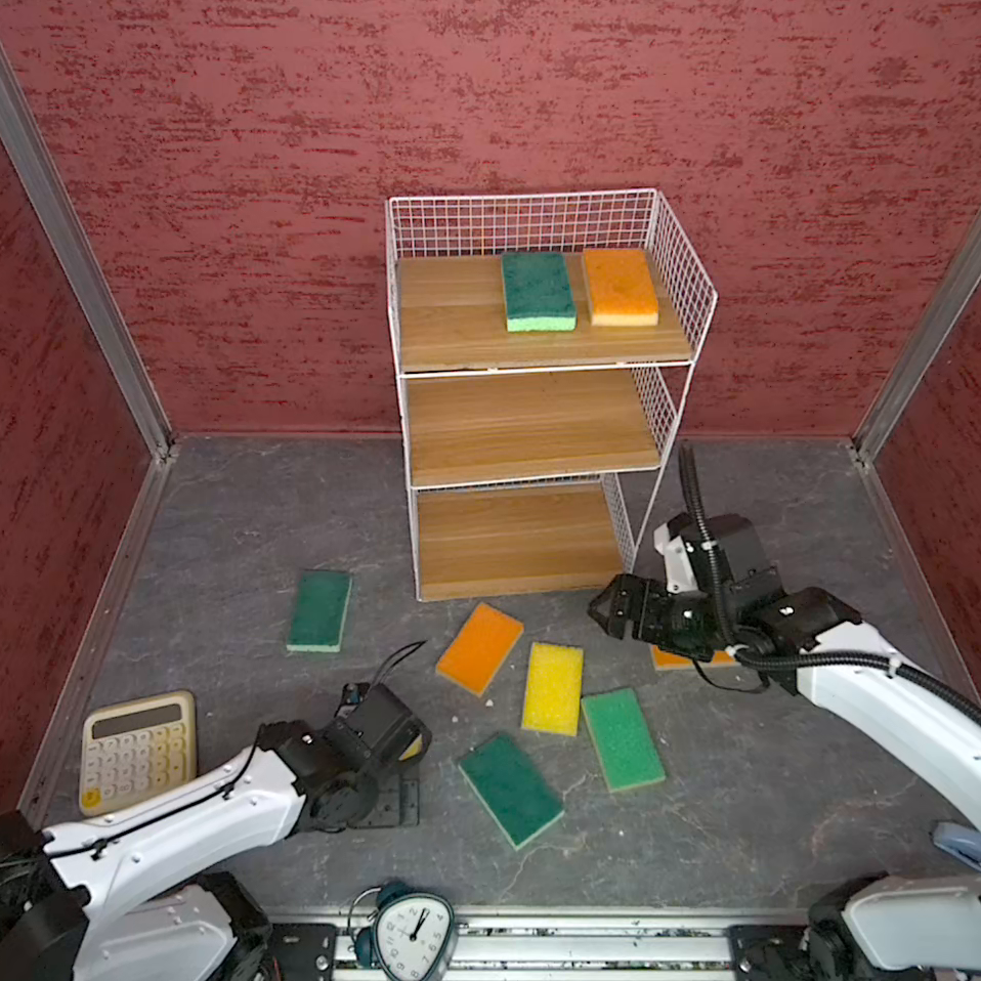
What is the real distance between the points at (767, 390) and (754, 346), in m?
0.097
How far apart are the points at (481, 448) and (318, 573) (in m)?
0.351
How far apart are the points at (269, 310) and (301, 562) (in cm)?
37.0
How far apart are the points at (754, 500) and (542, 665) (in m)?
0.452
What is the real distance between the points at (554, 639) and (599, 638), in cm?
6.4
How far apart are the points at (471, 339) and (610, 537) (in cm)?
47.5
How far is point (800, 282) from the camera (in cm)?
103.6
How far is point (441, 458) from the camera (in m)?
0.871
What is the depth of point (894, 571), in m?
1.090
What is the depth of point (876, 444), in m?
1.248
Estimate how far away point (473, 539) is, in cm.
110.4
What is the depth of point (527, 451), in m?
0.868
